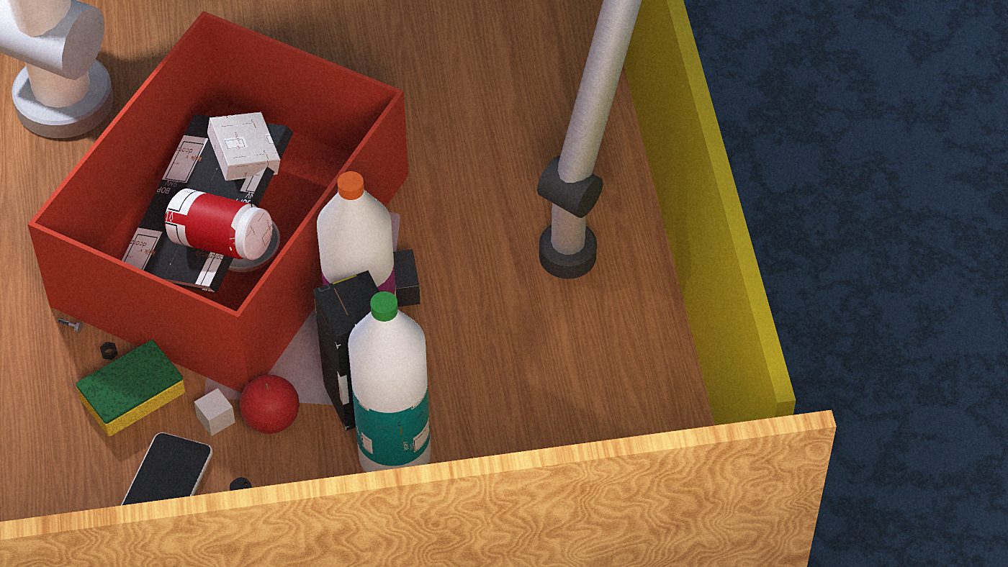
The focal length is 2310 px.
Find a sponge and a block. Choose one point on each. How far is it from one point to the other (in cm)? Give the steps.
Sponge: at (130, 387), depth ≈ 283.0 cm
Block: at (406, 278), depth ≈ 292.1 cm
Gap across the image ≈ 35.9 cm
Depth gap = 292.1 - 283.0 = 9.1 cm
Distance = √(gap across the image² + depth gap²) = √(35.9² + 9.1²) = 37.0 cm
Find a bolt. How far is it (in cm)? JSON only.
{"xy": [74, 325], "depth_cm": 291.6}
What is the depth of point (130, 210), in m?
3.034
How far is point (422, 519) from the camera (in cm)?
229.8
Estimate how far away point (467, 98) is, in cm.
315.5
